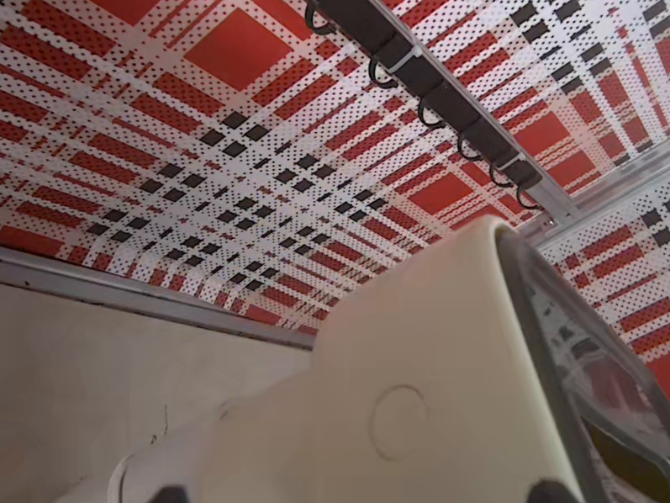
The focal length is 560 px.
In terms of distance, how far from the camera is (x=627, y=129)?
2.342 ft

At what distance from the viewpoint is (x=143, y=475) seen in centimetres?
25.8

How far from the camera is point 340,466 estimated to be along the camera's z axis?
16.0cm

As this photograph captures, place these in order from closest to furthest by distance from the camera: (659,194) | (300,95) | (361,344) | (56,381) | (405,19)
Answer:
(361,344) → (405,19) → (300,95) → (56,381) → (659,194)

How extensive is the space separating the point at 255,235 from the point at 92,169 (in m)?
0.23

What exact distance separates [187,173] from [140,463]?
1.336 feet

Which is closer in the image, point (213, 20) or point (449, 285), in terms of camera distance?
point (449, 285)

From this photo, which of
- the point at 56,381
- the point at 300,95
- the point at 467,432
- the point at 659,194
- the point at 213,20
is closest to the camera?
the point at 467,432

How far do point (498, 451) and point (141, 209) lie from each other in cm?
60.0

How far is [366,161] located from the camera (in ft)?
2.19

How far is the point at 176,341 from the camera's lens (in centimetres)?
74.6

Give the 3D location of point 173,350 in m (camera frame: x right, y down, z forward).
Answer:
(-0.202, 0.113, 0.738)

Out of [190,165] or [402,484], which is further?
[190,165]

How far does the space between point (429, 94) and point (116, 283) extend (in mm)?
450

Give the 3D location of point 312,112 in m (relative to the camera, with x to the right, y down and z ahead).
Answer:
(-0.023, -0.136, 0.578)

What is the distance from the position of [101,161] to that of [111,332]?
199mm

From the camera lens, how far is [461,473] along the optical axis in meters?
0.14

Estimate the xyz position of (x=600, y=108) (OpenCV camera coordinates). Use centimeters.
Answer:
(32.1, -16.2, 66.1)

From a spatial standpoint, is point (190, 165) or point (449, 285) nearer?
point (449, 285)

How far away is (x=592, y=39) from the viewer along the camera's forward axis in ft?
1.84

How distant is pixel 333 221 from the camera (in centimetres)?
76.7

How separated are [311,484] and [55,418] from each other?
1.637 feet

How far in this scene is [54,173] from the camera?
1.916ft
